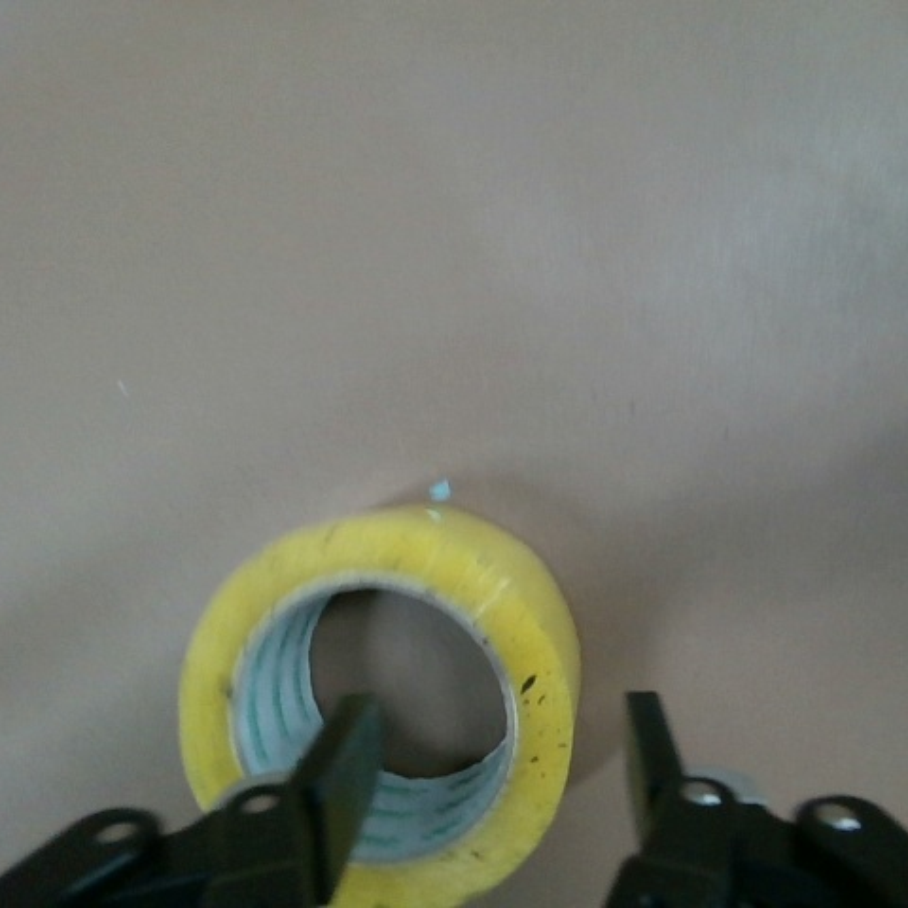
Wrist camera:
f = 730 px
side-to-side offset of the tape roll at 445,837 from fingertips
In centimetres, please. Probably 1.6 cm left.
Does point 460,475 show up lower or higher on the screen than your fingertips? Point 460,475 is higher in the picture.
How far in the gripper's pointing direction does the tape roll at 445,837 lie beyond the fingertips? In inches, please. About 0.8 in.
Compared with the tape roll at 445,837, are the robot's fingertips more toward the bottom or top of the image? The robot's fingertips are closer to the top edge than the tape roll at 445,837.
